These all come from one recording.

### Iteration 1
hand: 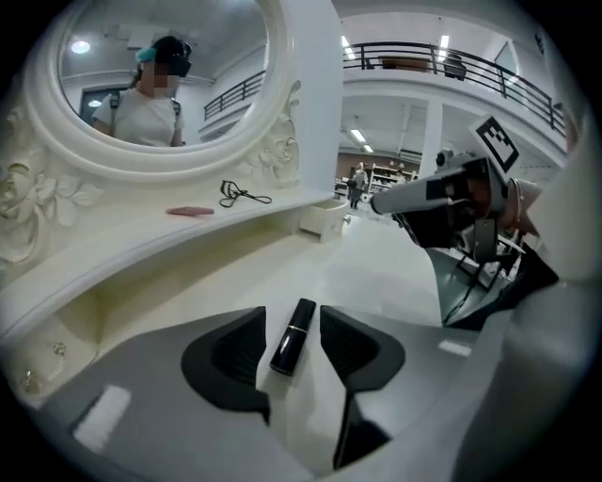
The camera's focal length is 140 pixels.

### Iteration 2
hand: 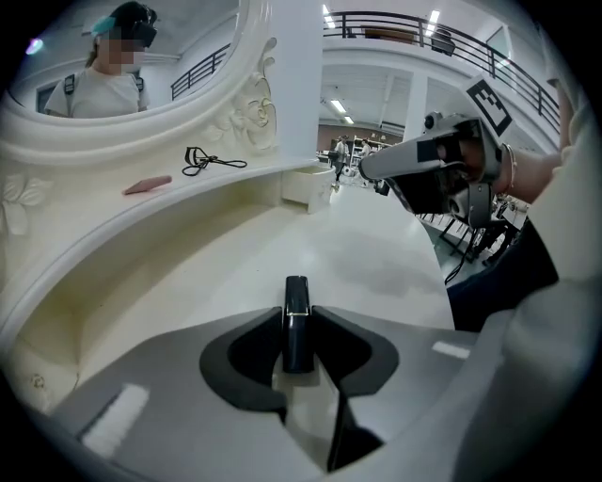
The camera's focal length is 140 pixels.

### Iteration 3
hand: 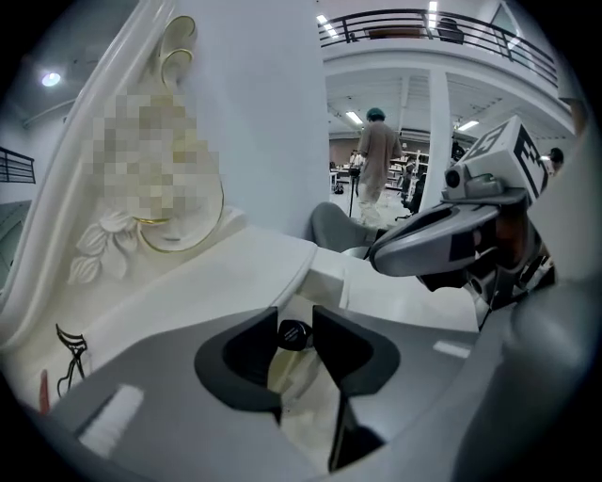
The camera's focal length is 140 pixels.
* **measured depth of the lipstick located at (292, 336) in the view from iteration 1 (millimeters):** 111
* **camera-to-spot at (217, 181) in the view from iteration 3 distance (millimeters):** 166
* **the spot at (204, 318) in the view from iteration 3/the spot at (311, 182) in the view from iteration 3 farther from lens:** spot at (311, 182) in the view from iteration 3
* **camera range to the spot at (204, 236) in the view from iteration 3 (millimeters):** 168
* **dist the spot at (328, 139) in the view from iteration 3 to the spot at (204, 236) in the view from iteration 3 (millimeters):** 552
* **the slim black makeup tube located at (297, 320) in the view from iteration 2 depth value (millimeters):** 99
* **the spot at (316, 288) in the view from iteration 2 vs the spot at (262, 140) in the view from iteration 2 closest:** spot at (316, 288) in the view from iteration 2
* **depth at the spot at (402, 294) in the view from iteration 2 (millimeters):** 134
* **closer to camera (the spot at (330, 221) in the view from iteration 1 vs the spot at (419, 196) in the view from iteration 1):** spot at (419, 196) in the view from iteration 1
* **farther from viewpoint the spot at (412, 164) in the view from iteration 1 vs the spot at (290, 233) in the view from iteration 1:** spot at (412, 164) in the view from iteration 1
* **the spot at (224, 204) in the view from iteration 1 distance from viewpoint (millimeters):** 198
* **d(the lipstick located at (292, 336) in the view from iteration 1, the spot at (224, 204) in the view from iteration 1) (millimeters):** 194
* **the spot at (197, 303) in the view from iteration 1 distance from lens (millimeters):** 147
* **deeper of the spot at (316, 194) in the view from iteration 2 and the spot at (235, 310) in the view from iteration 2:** spot at (316, 194) in the view from iteration 2
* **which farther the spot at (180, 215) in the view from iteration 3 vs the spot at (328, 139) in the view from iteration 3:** spot at (328, 139) in the view from iteration 3
